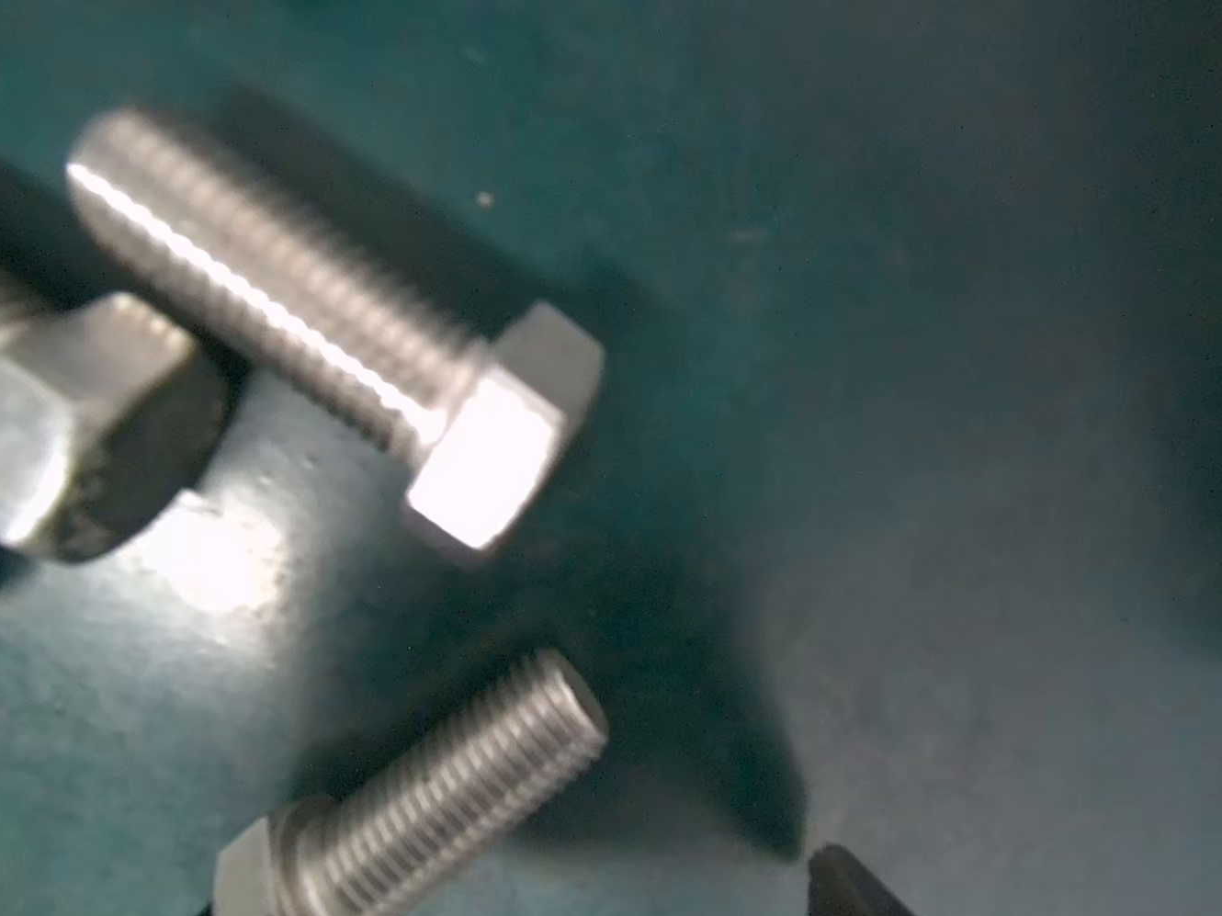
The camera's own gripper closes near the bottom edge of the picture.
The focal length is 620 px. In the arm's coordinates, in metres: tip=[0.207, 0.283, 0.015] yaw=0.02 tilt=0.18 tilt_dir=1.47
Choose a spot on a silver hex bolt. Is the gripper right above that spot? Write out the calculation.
Silver hex bolt: at (406, 860)
Going straight down, the gripper lands at: (541, 870)
Gap right in the image ≈ -0.017 m
Gap up in the image ≈ 0.018 m
Image right, in the arm's axes = (cos(yaw), sin(yaw)) = (cos(0.02), sin(0.02)) = (1.000, 0.020)
Image up, in the arm's axes = (-sin(yaw), cos(yaw)) = (-0.020, 1.000)
Move = gap right × image right + gap up × image up = -0.017 × (1.000, 0.020) + 0.018 × (-0.020, 1.000) = (-0.017, 0.018) m
New position = tip + move = (0.207, 0.283) + (-0.017, 0.018) = (0.190, 0.301) m
Distance to move = √((-0.017)² + 0.018²) = 0.025 m
Lined up (within 0.02 m)? 0.025 ≥ 0.02, so no
